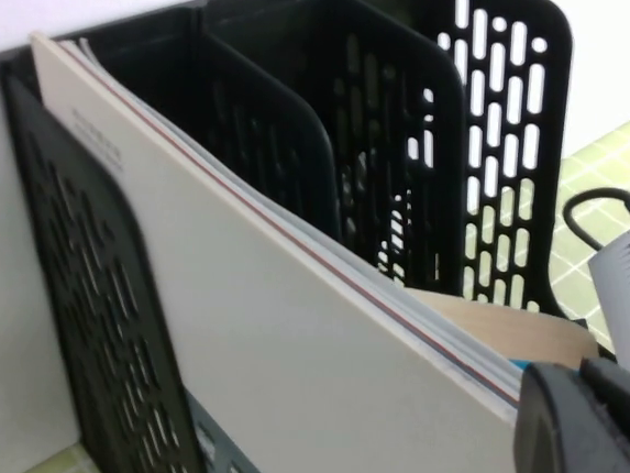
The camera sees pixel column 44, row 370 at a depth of 0.392 meters.
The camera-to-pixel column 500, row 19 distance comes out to 0.367 meters.
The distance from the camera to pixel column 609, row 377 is 0.106 meters.
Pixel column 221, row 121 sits 0.338 meters from the camera.
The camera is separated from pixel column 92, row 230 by 0.275 meters.
